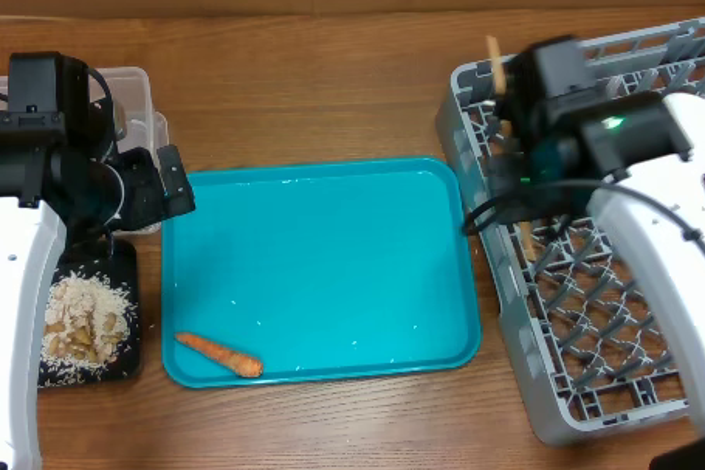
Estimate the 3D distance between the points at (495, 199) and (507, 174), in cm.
2.7
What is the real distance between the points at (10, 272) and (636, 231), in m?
0.411
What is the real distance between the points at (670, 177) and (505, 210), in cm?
20.9
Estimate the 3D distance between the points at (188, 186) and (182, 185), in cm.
0.6
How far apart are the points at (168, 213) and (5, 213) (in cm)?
20.7
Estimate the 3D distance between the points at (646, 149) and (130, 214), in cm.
43.1
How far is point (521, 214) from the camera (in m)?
0.675
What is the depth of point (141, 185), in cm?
64.7
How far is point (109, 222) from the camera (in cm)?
63.6
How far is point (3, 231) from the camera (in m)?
0.451
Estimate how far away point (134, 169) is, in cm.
64.8
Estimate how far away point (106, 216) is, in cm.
61.9
